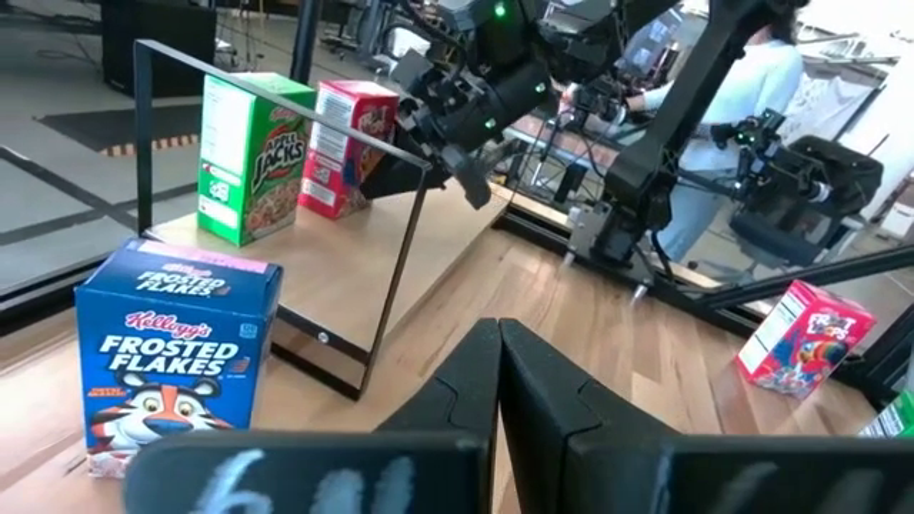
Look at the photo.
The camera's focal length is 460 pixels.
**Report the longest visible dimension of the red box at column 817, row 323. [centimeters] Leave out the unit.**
12.4

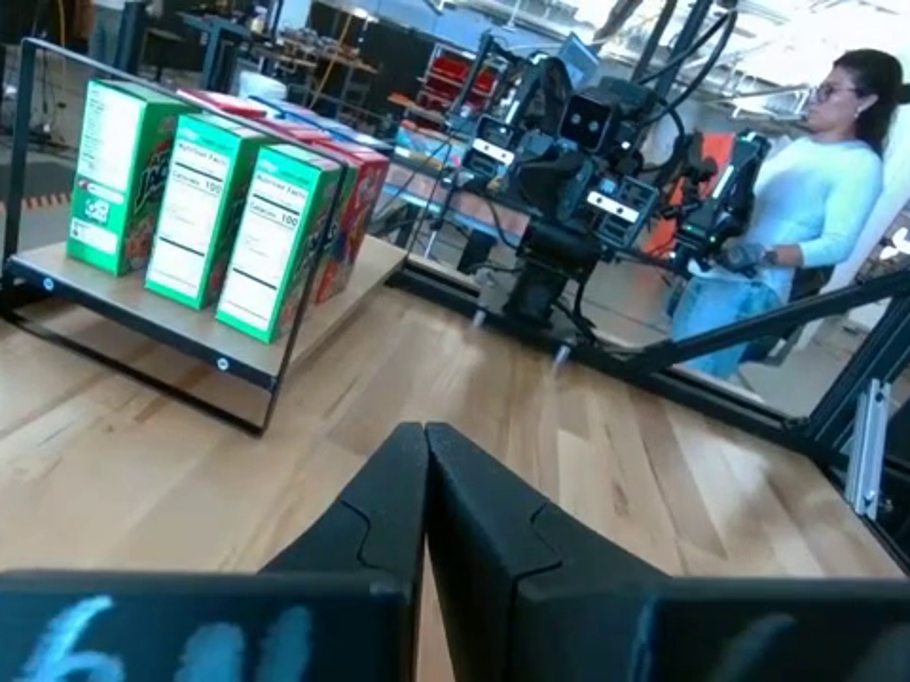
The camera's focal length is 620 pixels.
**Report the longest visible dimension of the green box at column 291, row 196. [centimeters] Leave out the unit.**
12.5

